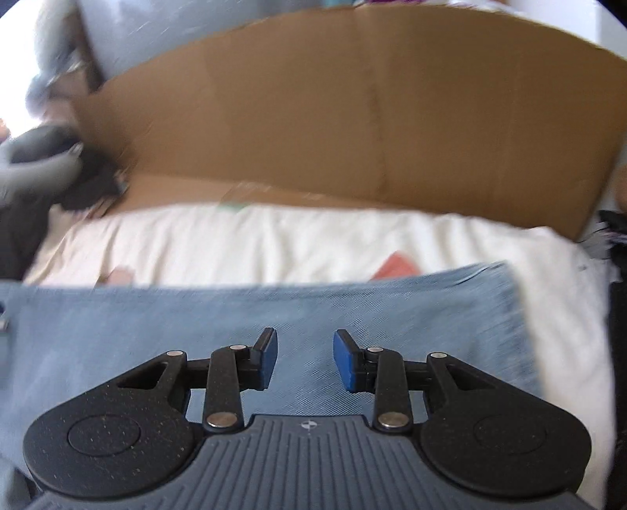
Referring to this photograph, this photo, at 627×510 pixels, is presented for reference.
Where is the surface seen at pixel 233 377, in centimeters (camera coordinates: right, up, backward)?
(-2.1, -3.1, -7.3)

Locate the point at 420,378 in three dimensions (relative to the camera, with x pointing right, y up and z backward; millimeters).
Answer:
(35, -36, -81)

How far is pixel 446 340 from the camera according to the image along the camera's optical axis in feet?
0.584

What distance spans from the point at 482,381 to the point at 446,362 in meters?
0.015

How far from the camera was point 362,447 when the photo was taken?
48mm

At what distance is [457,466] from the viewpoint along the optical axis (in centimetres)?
3.8

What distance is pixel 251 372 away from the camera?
0.088 metres

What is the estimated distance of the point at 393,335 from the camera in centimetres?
19.1

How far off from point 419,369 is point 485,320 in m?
0.134

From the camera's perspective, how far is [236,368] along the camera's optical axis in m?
0.079

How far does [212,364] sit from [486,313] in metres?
0.189

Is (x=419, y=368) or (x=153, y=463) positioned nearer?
(x=153, y=463)

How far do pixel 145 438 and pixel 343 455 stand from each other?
4.0cm

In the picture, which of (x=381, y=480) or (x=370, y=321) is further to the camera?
(x=370, y=321)

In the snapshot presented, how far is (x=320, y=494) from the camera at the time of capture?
0.036 m

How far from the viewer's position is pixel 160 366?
77 mm

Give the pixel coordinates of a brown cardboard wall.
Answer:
(352, 117)

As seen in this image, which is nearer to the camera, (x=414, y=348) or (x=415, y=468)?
(x=415, y=468)

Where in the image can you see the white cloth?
(274, 243)
